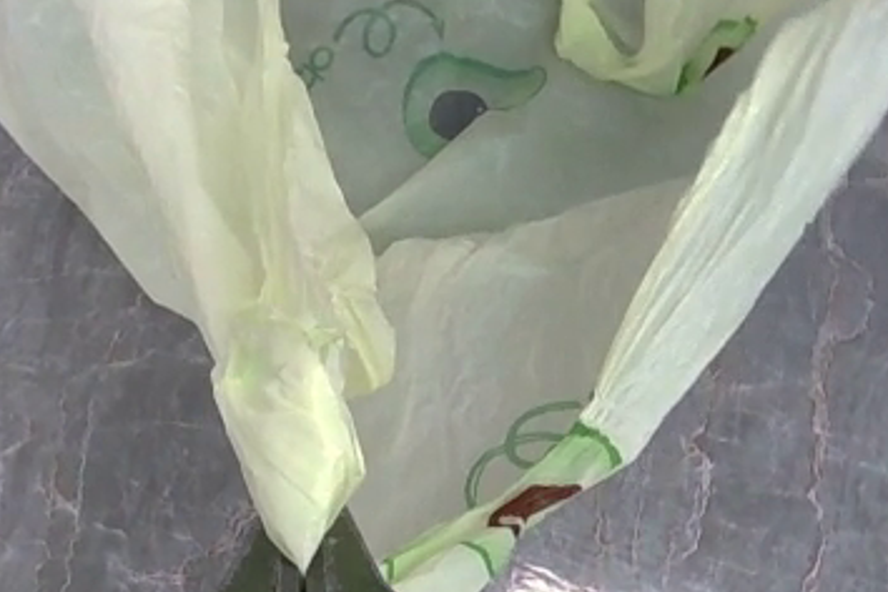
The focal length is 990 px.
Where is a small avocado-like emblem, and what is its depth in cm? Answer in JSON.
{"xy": [450, 91], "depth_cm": 35.8}
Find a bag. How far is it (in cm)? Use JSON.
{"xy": [530, 161], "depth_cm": 35.0}
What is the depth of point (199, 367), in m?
0.350
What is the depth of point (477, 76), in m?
0.358
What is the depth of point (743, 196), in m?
0.180
